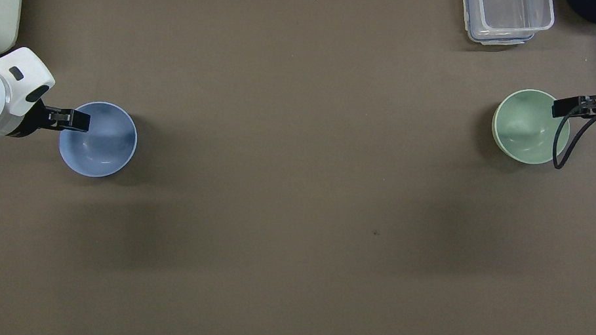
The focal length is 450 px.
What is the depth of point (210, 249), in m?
0.831
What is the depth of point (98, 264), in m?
0.820
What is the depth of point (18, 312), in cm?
81.3
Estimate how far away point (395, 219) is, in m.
0.838
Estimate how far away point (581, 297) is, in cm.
81.7
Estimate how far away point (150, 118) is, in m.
0.858
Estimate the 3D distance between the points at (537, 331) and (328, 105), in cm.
55.8
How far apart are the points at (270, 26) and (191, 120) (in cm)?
23.9
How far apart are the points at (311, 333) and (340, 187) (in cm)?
26.6
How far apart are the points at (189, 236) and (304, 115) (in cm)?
31.2
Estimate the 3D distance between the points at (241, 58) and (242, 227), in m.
0.323
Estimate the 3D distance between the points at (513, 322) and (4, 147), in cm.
99.4
